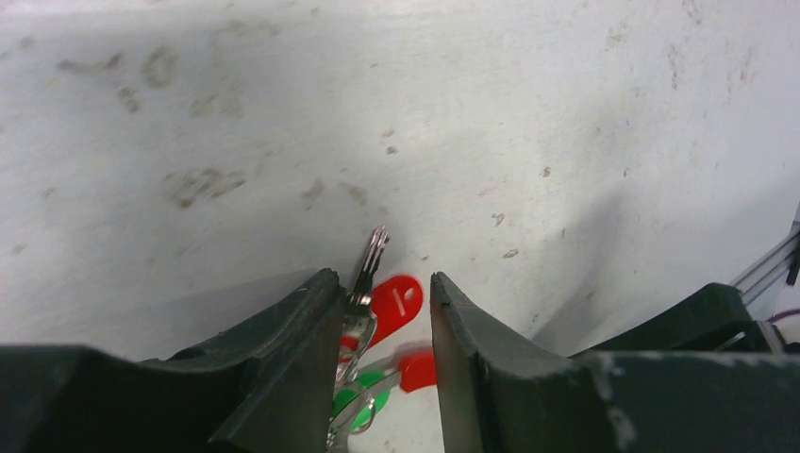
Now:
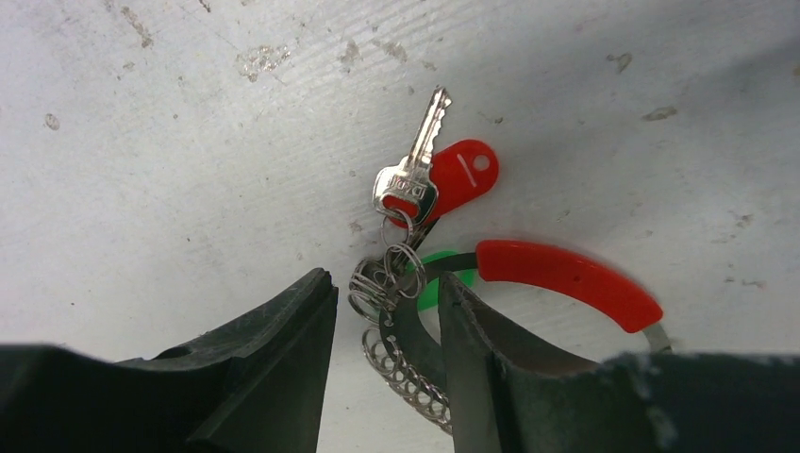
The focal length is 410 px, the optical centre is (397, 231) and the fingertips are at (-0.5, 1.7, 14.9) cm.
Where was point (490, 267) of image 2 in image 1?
[410, 385]
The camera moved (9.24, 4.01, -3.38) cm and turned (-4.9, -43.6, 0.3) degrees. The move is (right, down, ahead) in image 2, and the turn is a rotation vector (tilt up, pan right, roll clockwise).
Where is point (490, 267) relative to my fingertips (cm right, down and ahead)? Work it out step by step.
Match in image 1: (410, 385)
Lens distortion: small
Without the rotation = (410, 385) rotated by (4.9, 43.6, -0.3) degrees = (806, 398)
Shift in x = 806 - 490 = 316 px
Pixels from centre = 806 - 397 = 409 px
Depth = (focal length · move right - pixels from centre · move ahead) / shift = (410 · 9.24 - 409 · (-3.38)) / 316 = (3788.4 - (-1382.42)) / 316 = 5170.82 / 316 = 16.4 cm
Right of the camera = (x - centre x) · depth / focal length = (490 - 397) · 16.4 / 410 = 3.7 cm
Down from the camera = (y - centre y) · depth / focal length = (267 - 231) · 16.4 / 410 = 1.4 cm
Offset = (right, down, depth) - fingertips = (3.7, 1.4, 16.4) - (-0.5, 1.7, 14.9) = (4.2, -0.3, 1.5) cm
Between the fingers? maybe
